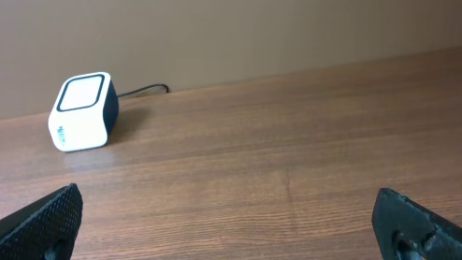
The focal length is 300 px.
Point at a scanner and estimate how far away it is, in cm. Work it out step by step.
Location: (84, 113)
Opposite edges: (50, 116), (117, 107)
Apparent size = √((117 − 50)² + (116 − 107)²) = 68 px
Physical size ≈ 10.7 cm
Depth = focal length × physical size / apparent size = 300 × 10.7 / 68 = 47.2 cm
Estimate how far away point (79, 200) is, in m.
0.095
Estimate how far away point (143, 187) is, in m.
0.382
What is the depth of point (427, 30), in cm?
58.2
